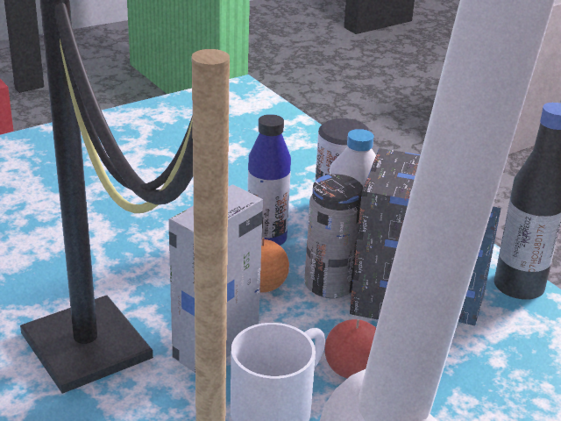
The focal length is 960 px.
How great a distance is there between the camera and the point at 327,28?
3.68 meters

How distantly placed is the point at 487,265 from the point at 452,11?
3.01 m

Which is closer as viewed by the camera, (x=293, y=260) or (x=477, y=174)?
(x=477, y=174)

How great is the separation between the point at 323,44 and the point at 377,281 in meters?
2.60

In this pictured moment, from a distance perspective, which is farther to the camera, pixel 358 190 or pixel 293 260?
pixel 293 260

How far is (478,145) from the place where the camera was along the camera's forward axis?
0.62m

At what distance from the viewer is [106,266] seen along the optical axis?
44.58 inches

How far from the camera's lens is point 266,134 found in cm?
110.5

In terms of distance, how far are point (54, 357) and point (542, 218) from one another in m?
0.54

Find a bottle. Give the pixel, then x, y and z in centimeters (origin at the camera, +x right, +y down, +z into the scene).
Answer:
(533, 215), at (27.7, 0.5, 104.9)

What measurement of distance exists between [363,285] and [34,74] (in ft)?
7.55

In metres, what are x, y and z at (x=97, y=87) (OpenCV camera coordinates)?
(-0.605, -0.407, 3.168)

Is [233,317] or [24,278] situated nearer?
[233,317]

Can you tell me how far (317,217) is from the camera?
3.414 feet

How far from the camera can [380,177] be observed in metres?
1.01

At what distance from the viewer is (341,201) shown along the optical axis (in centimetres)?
102.2

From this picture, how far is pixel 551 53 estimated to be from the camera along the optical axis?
2.77m

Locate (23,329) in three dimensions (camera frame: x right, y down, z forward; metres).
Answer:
(-0.271, 0.125, 1.010)

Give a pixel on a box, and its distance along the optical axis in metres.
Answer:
[380,227], 1.003 metres
